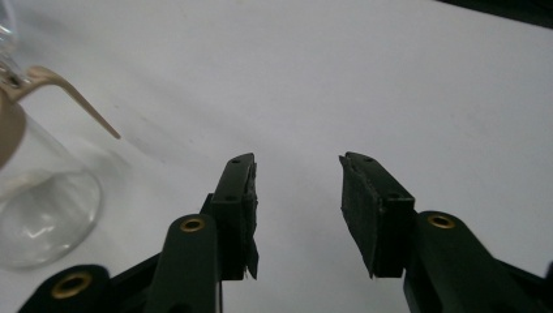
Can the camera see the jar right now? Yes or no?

Yes

